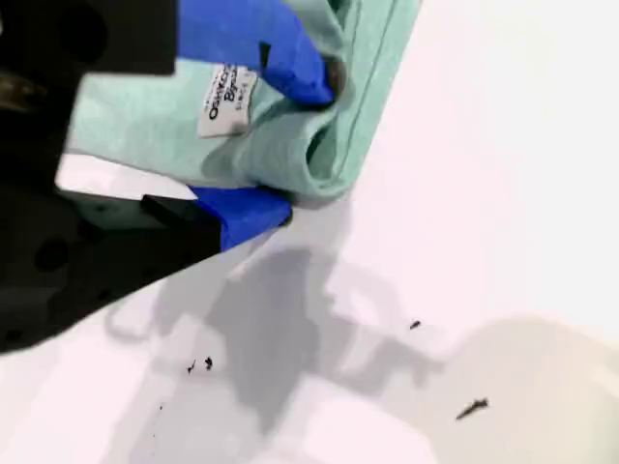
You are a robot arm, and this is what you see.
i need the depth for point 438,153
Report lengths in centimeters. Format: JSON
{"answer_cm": 10.2}
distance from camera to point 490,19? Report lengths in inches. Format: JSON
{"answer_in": 3.9}
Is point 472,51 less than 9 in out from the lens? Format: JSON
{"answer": true}
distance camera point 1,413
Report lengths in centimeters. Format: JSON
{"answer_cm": 19.1}
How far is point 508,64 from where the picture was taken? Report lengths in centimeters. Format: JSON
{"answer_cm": 9.6}
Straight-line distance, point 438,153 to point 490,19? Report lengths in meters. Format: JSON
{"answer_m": 0.035}
